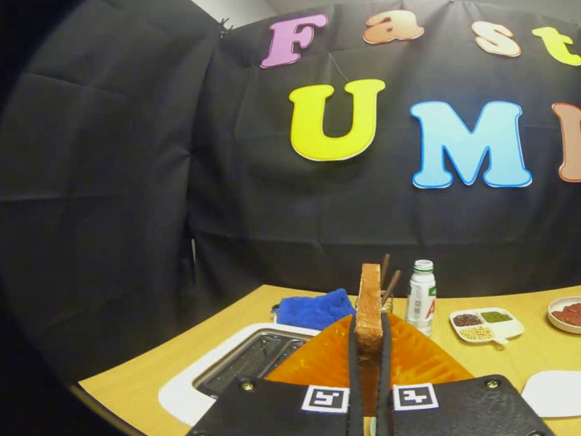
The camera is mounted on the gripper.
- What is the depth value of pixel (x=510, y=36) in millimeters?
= 467
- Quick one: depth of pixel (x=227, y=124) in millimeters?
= 930
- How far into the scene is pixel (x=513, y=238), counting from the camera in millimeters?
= 548
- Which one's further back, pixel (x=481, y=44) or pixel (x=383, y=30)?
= pixel (x=383, y=30)
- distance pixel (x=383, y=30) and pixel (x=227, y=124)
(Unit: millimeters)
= 713
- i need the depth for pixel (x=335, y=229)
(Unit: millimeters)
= 767
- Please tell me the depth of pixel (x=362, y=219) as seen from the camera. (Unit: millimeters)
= 734
